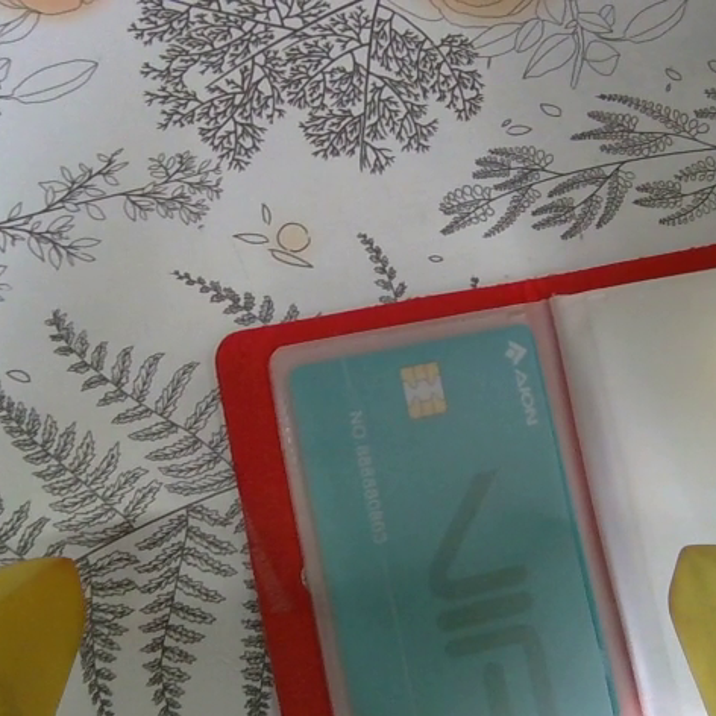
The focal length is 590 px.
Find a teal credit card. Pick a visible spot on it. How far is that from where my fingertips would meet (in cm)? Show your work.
Where the fingertips would meet: at (376, 581), depth ≈ 9.4 cm
Teal credit card: at (455, 572), depth ≈ 12.1 cm
Ahead = object depth - fingertip depth = 12.1 - 9.4 = 2.7 cm
Right of the fingertips ≈ 1.7 cm
Down from the fingertips ≈ 0.8 cm
Distance = √(ahead² + right² + down²) = √(2.7² + 1.7² + 0.8²) = 3.3 cm
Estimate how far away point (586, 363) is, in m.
0.13
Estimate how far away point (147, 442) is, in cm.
12.9
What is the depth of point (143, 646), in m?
0.12
